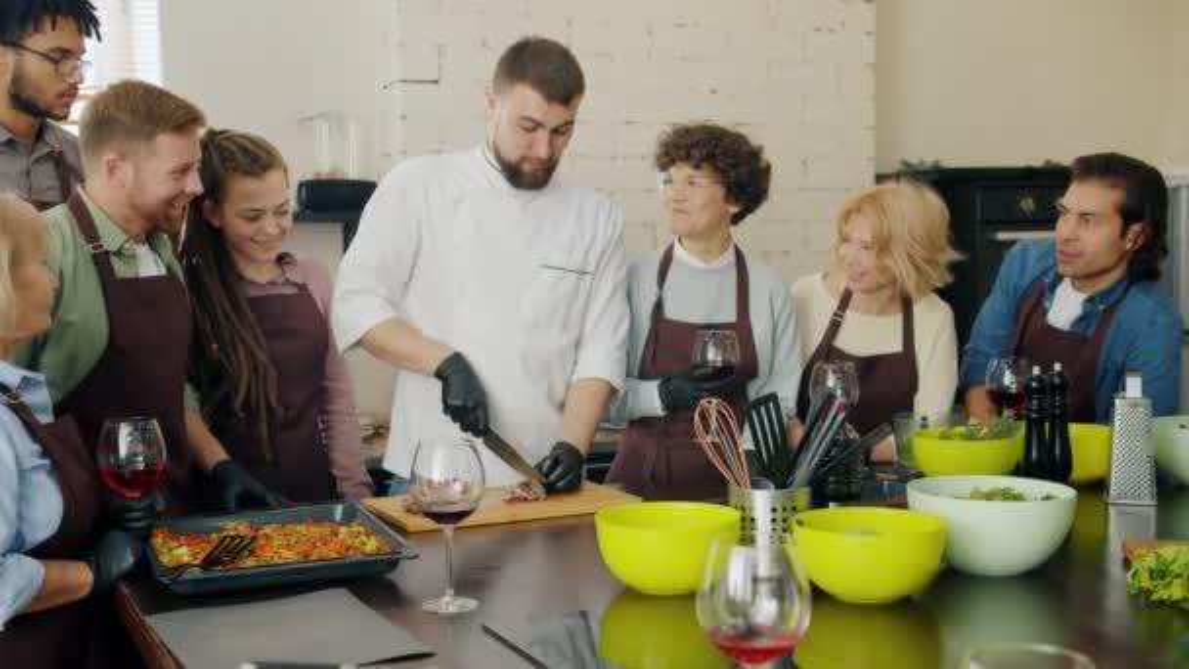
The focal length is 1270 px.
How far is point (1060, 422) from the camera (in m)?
2.348
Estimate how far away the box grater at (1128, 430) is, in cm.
224.8
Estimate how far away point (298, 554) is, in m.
1.858
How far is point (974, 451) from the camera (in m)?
2.383
